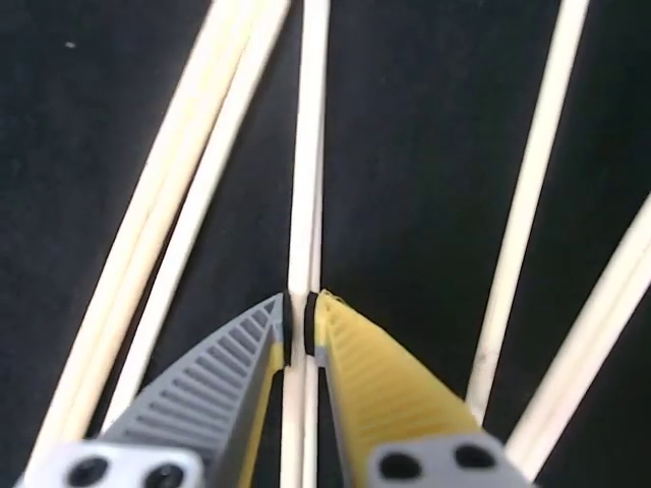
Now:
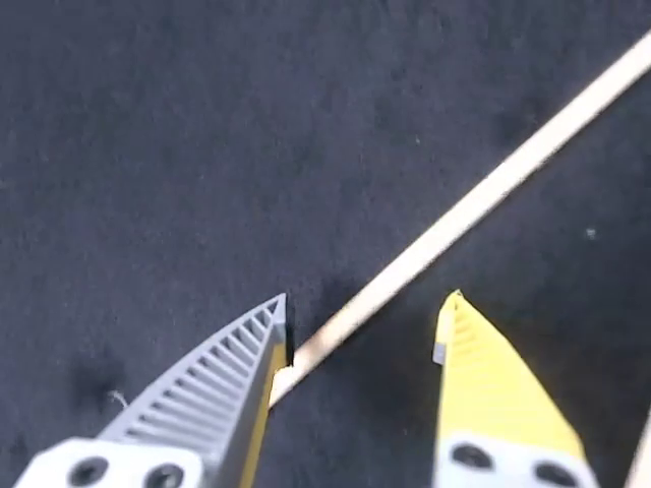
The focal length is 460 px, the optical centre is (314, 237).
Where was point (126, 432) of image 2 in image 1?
on the gripper
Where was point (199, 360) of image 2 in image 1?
on the gripper
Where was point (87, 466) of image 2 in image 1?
on the gripper
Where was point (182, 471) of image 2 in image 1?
on the gripper
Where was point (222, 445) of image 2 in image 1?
on the gripper
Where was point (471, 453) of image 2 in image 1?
on the gripper
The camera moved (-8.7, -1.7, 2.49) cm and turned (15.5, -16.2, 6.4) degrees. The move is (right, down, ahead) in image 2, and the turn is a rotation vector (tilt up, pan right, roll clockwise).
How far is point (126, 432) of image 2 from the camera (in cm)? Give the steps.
Same point in image 1: it moves with the camera, so can't triangulate
Depth by eye ≈ 8.2 cm
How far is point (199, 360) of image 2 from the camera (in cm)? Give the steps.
Same point in image 1: it moves with the camera, so can't triangulate
Depth by eye ≈ 10.1 cm
